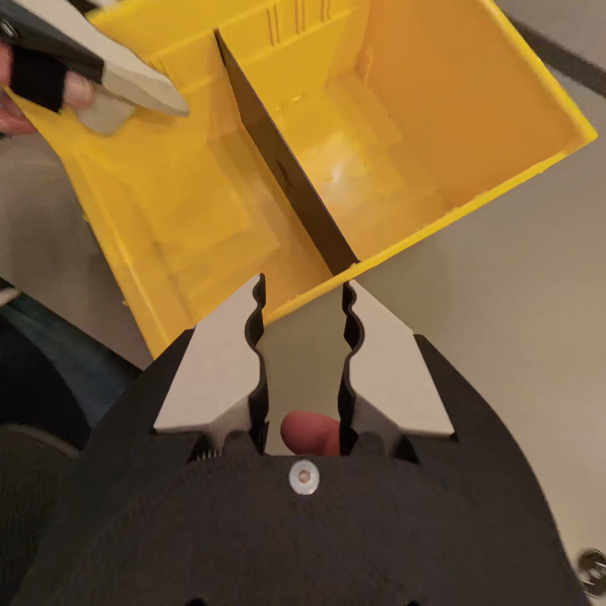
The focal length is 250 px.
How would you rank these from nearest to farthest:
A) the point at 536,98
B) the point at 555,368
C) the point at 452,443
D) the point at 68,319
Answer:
the point at 452,443 → the point at 536,98 → the point at 68,319 → the point at 555,368

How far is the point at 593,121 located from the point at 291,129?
0.38 m

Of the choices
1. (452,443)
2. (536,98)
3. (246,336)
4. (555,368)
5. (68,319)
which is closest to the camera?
(452,443)

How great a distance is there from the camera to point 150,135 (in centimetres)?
21.4

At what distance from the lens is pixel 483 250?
0.27 meters

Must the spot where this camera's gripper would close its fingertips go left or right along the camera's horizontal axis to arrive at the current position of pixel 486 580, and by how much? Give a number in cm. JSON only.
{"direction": "right", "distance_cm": 2.7}

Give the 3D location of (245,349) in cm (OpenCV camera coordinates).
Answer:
(-1.9, 1.5, 8.4)

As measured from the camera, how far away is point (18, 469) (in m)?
0.14

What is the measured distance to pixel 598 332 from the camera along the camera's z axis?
257mm

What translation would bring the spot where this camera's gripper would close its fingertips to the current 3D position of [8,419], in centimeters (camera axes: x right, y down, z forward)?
(-23.0, 10.6, 4.6)

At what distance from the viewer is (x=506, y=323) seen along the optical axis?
0.25m

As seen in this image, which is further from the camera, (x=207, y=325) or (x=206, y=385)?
(x=207, y=325)

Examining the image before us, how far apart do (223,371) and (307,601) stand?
0.170ft

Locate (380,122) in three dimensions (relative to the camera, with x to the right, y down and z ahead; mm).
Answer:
(77, -179, 251)

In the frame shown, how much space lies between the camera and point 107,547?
0.04 metres

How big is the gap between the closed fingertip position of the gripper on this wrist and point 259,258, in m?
0.10

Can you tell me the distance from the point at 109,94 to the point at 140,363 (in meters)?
0.19

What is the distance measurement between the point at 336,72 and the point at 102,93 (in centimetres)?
20.6

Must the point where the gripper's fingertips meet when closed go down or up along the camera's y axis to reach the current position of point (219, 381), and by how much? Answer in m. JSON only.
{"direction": "down", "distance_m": 0.037}

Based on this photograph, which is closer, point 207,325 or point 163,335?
point 207,325

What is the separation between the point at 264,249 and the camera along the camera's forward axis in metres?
0.24

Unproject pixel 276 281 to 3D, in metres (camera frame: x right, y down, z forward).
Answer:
(-0.025, -0.020, 0.232)

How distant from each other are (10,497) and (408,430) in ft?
0.68

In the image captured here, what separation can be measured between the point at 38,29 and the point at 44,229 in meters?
0.17

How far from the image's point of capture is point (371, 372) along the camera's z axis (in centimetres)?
7.7

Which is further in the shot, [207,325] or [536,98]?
[536,98]

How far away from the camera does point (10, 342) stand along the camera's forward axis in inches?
8.84
